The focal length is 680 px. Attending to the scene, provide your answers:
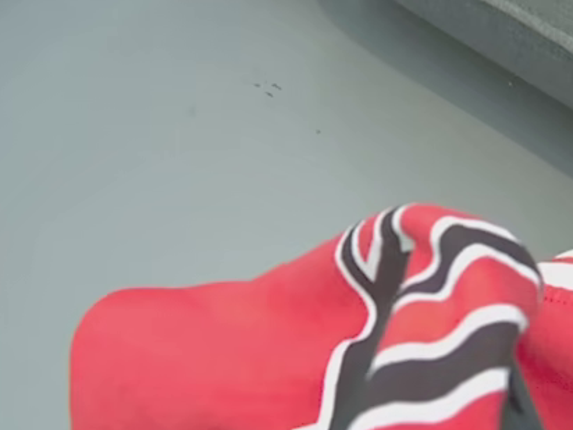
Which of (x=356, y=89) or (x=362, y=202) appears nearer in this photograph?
(x=362, y=202)

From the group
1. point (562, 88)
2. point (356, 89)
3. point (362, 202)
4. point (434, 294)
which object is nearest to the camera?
point (434, 294)

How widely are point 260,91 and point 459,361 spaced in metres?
0.452

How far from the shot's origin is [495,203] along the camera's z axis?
439mm

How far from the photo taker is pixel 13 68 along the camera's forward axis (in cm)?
55.2

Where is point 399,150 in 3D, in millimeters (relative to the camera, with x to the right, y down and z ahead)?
(79, -44, 471)

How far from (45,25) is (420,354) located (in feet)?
1.820

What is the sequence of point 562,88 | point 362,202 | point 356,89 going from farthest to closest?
point 356,89, point 362,202, point 562,88

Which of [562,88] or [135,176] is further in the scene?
[135,176]

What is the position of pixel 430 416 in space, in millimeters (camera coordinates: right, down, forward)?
(15, 21, 70)

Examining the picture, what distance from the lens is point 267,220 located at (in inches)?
17.93

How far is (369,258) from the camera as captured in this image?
10.5 centimetres

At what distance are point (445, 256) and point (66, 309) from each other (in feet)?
1.271

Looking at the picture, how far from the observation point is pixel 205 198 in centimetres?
47.1

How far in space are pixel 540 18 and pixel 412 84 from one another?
0.489 ft

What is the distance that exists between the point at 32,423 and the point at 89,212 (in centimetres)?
13.9

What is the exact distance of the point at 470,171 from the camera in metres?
0.455

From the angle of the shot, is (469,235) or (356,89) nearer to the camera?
(469,235)

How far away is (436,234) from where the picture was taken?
0.093 metres

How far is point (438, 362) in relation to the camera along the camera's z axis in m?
0.075

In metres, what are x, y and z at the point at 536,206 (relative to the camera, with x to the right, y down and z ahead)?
(0.164, -0.007, 0.434)

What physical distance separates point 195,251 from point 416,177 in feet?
0.498

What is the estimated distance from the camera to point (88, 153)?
1.647 ft
